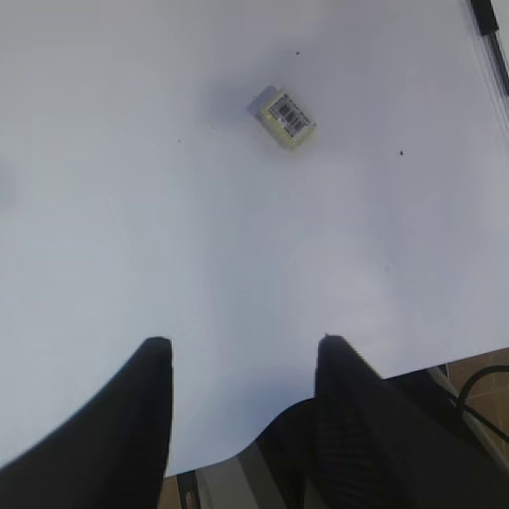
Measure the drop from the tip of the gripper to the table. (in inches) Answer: 8.2 inches
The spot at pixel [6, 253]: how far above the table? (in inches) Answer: 0.0 inches
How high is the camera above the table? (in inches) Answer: 12.8 inches
